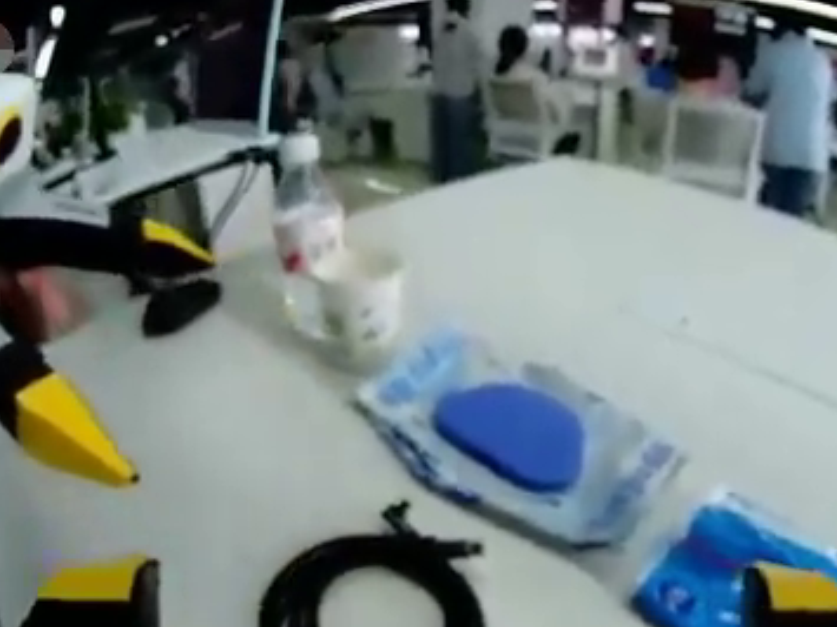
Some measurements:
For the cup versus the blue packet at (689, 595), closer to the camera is the blue packet.
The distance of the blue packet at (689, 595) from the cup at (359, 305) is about 28.8 cm.
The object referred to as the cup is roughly 9.6 cm long.
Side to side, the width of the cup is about 6.4 cm.
